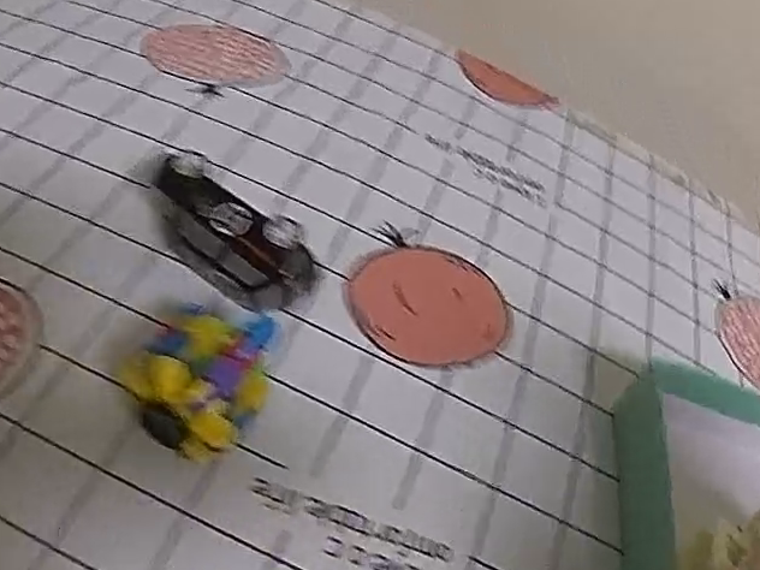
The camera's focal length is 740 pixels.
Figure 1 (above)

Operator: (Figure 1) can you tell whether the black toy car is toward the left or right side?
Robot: left
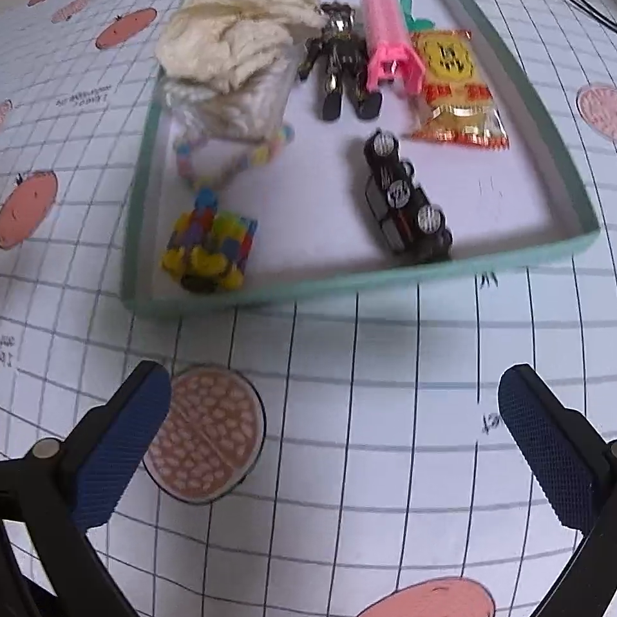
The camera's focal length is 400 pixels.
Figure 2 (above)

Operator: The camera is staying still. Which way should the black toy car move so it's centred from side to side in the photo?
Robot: left
